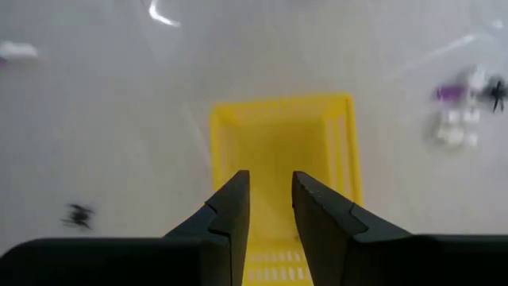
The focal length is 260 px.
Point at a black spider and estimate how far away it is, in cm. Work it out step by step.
Pixel: (80, 214)
Opposite edges: (76, 225), (81, 206)
Span in the image = √((81 − 76)² + (225 − 206)²) = 20 px
Physical span ≈ 2.1 cm
Depth = focal length × physical span / span in the image = 260 × 2.1 / 20 = 27.3 cm
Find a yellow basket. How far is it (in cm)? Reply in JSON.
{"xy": [278, 137], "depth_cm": 25.5}
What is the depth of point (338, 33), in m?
0.257
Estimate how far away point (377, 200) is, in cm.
24.9
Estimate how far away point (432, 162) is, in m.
0.246
